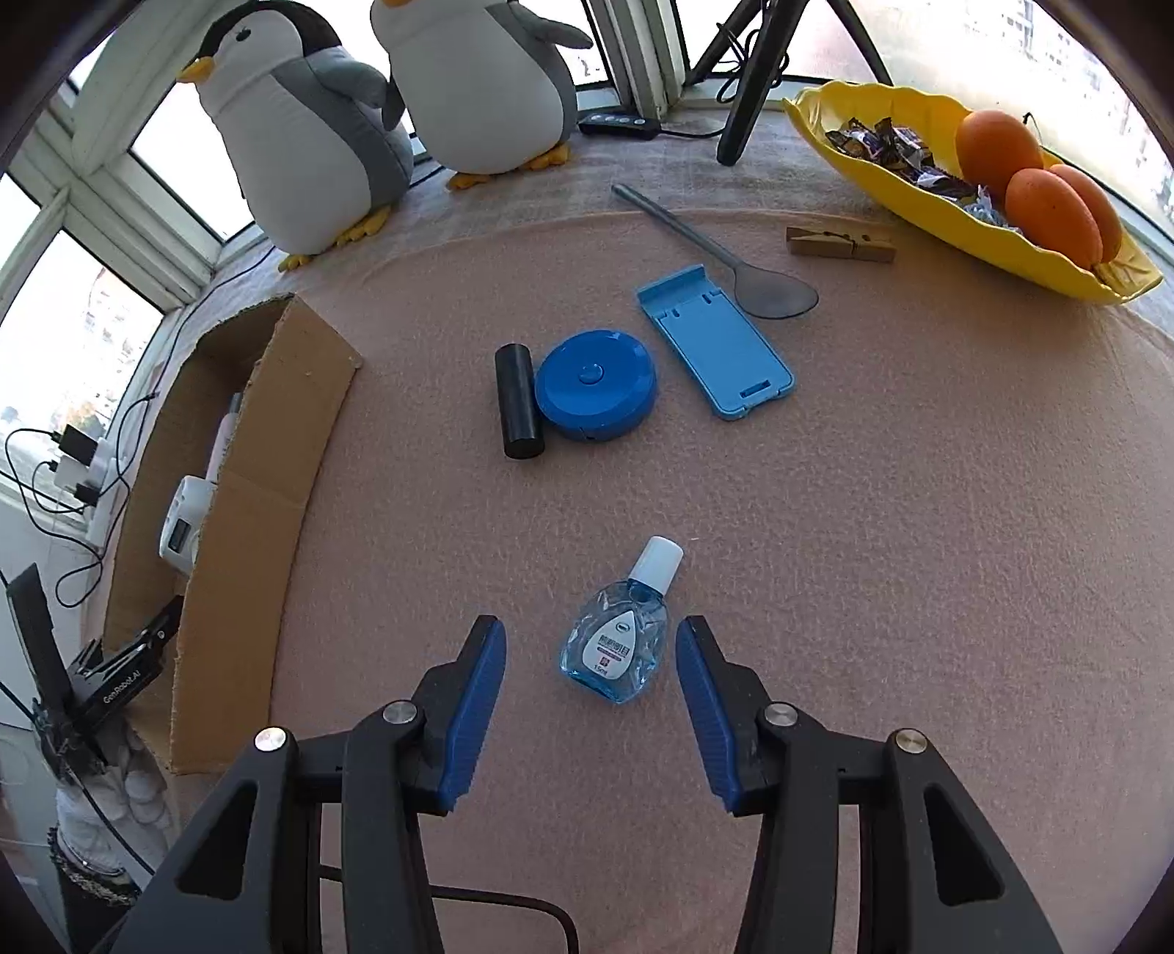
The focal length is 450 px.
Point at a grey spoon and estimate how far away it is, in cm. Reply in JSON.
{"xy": [742, 270], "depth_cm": 18.5}
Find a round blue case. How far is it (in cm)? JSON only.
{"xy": [596, 384], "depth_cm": 17.6}
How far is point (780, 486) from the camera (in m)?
0.157
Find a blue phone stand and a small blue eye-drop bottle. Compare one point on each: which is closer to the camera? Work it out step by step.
Blue phone stand: at (716, 342), depth ≈ 17.9 cm
Small blue eye-drop bottle: at (621, 635), depth ≈ 13.9 cm
Comparison: 13.9 < 17.9
Answer: small blue eye-drop bottle
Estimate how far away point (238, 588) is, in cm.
16.8
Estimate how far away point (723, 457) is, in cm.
16.6
